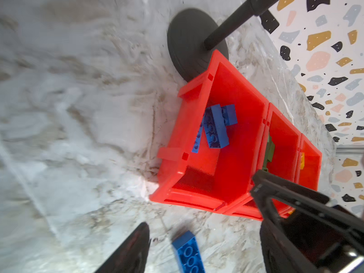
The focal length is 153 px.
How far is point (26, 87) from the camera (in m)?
0.145
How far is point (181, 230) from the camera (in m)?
0.239
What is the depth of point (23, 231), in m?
0.143
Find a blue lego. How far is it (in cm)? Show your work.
Pixel: (188, 252)
Edges: (177, 257), (199, 250)
Apparent span = sqrt((199 - 177)**2 + (257 - 250)**2) = 23 px
True span ~ 3.5 cm
Distance from the camera = focal length * true span / apparent span = 153 * 3.5 / 23 = 23.3 cm
